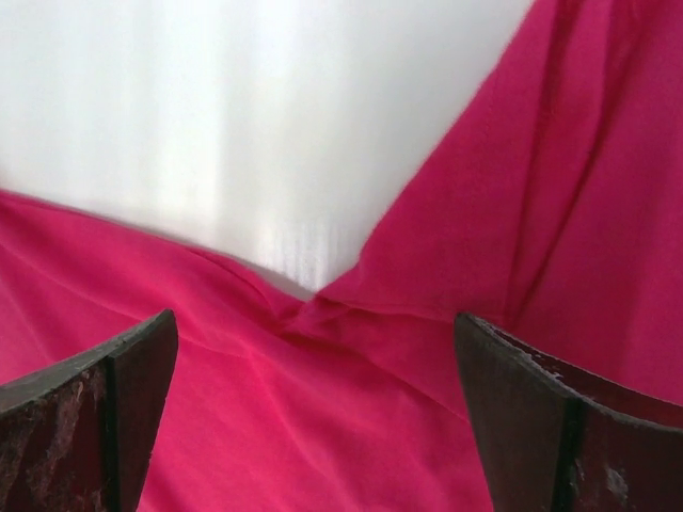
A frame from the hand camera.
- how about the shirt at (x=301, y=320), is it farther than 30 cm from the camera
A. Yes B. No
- B.
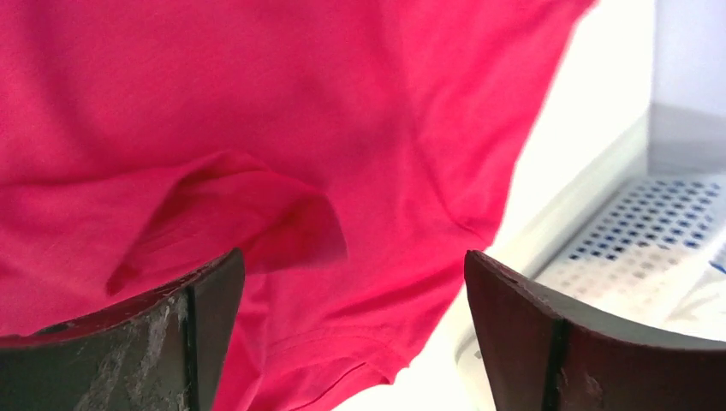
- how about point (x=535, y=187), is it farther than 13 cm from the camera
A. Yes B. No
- A.
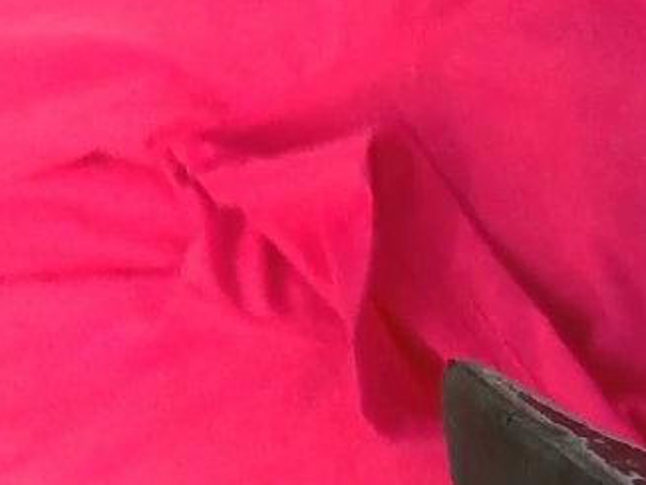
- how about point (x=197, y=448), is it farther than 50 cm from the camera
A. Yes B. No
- B.
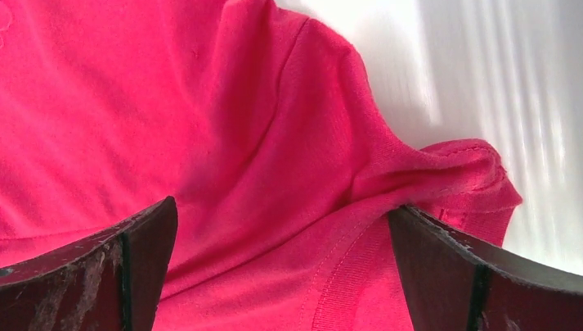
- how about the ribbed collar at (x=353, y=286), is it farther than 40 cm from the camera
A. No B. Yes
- A.
